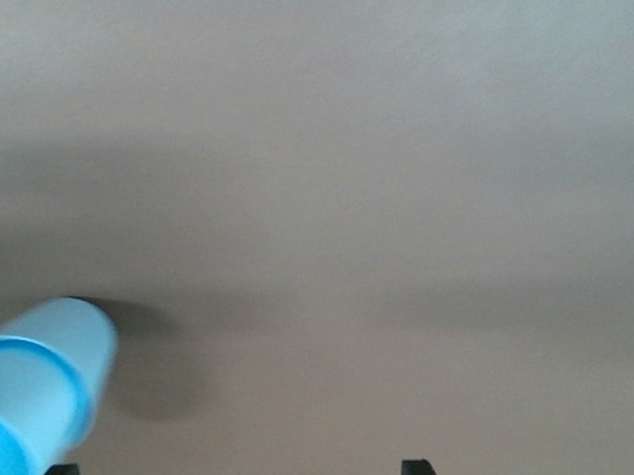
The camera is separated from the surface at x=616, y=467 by 16 in.
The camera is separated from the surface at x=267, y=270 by 14 in.
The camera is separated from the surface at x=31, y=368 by 10 in.
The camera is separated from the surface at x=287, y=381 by 15 in.
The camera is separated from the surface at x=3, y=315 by 14 in.
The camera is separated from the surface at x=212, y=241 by 14 in.
